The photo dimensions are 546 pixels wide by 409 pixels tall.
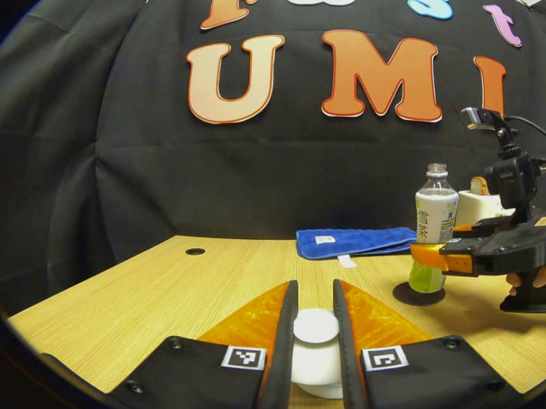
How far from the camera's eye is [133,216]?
0.731 metres

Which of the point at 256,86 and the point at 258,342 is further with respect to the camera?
the point at 256,86

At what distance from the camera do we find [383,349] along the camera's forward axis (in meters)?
0.067

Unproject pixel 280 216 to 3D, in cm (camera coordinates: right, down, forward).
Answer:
(2.1, 4.2, 72.9)

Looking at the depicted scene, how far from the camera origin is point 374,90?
1.855 feet

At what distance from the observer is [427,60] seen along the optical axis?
18.95 inches

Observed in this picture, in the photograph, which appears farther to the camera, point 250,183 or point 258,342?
point 250,183

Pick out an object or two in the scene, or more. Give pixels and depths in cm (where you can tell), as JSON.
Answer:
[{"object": "blue towel", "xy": [353, 241], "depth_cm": 60.9}, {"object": "white teacup lid", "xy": [317, 326], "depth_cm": 10.3}, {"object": "bottle", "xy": [435, 212], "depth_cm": 24.6}, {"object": "wooden table", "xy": [193, 299], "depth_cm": 39.4}, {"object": "dark round coaster", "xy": [418, 295]}]

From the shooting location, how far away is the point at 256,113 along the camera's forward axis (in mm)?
649

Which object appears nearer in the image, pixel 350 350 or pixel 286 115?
pixel 350 350

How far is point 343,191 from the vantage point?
2.209ft

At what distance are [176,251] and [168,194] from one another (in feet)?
0.753

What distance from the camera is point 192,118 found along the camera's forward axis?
0.677m

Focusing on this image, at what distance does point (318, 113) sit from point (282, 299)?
24.38 inches

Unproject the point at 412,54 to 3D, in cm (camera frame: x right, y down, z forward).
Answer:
(40.6, -51.6, 49.2)

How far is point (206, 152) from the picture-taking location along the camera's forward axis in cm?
70.1

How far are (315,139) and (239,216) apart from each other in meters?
0.353

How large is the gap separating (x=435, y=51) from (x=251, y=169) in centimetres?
73.2
